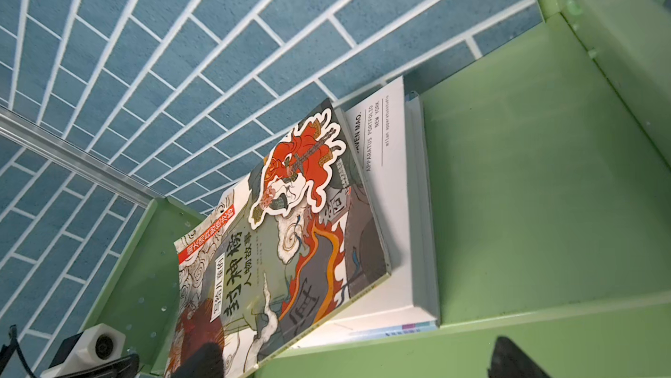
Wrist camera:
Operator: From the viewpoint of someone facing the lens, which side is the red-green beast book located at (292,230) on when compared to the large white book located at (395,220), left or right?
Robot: right
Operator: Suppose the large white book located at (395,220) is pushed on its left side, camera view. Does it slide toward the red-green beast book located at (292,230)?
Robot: no
